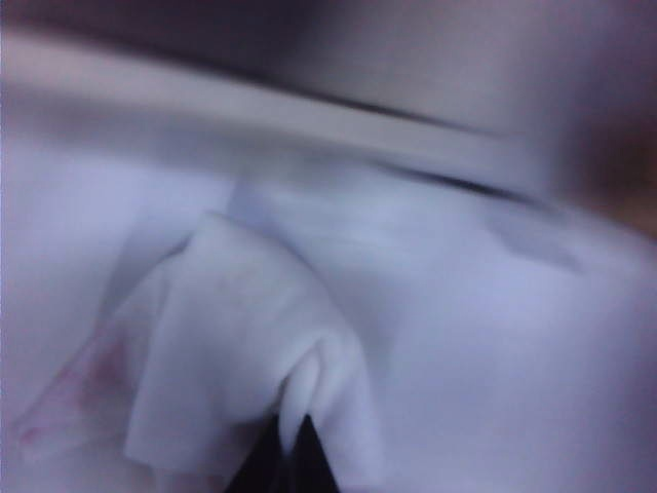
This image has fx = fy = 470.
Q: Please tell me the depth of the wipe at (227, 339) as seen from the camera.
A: The wipe at (227, 339) sits about 9.9 cm away.
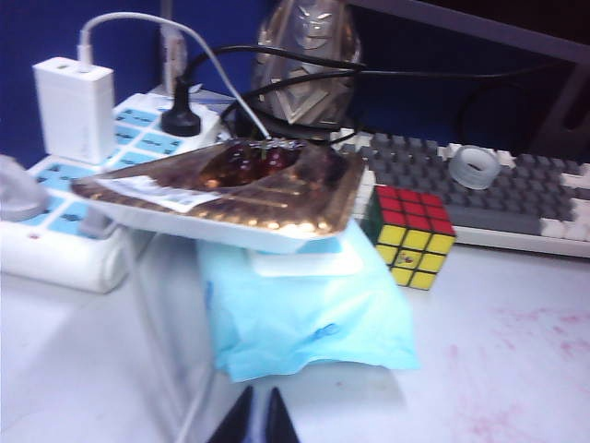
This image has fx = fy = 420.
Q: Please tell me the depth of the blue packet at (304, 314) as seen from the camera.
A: The blue packet at (304, 314) sits about 22.8 cm away.
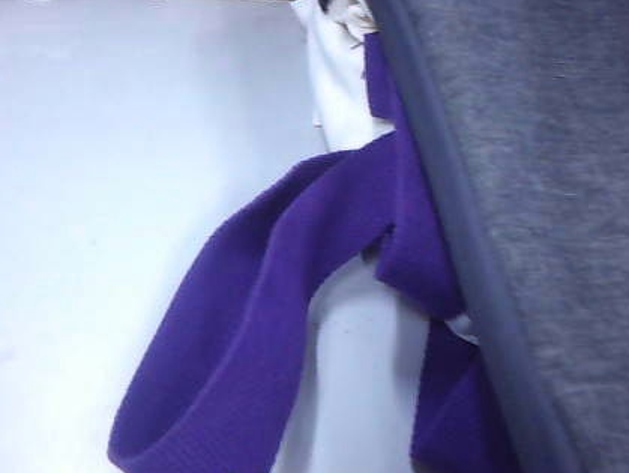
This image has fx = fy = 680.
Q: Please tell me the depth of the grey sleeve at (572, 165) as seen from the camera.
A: The grey sleeve at (572, 165) sits about 20.8 cm away.
